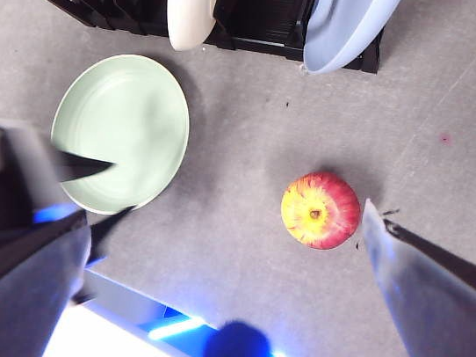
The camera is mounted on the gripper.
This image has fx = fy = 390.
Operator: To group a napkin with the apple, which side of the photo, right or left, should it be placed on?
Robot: Right
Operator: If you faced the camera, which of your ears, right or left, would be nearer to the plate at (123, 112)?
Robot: Right
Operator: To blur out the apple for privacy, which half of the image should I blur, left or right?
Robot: Right
